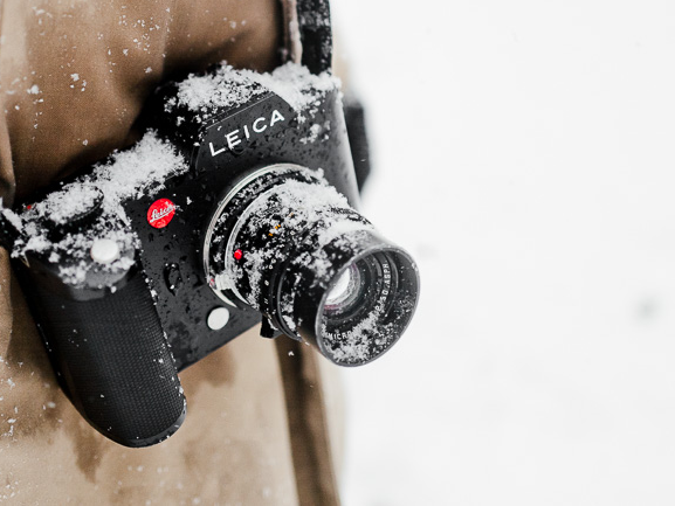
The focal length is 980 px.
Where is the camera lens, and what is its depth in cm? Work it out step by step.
Location: (309, 264)
Edge pixels: (222, 201), (400, 332)
Apparent size = √((400 − 222)² + (332 − 201)²) = 221 px
True size ≈ 8.2 cm
Depth = focal length × true size ÷ apparent size = 980 × 8.2 ÷ 221 = 36.4 cm
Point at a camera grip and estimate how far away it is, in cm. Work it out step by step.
Location: (112, 359)
Edge pixels: (26, 268), (169, 434)
Apparent size = √((169 − 26)² + (434 − 268)²) = 219 px
True size ≈ 8.0 cm
Depth = focal length × true size ÷ apparent size = 980 × 8.0 ÷ 219 = 35.8 cm
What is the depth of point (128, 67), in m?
0.358
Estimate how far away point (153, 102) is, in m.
0.377
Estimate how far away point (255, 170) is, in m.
0.378
